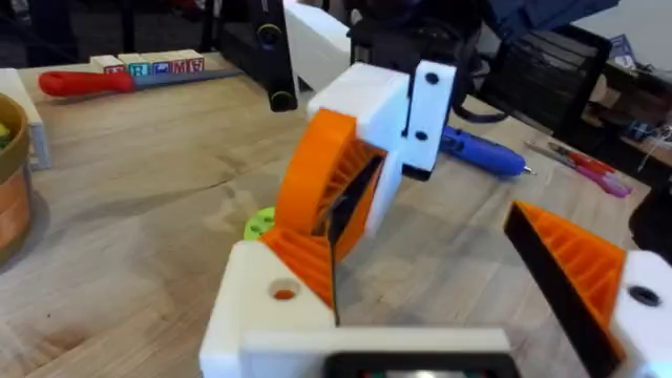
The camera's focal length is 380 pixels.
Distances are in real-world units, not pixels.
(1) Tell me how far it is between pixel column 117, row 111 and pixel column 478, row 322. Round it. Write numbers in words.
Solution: nineteen inches
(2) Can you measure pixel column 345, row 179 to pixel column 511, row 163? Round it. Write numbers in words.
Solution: twenty inches
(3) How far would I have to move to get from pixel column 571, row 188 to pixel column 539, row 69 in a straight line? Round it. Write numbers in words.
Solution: forty-seven inches
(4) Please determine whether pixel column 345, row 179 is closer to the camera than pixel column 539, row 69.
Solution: yep
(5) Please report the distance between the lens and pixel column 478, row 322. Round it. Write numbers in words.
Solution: fifteen inches
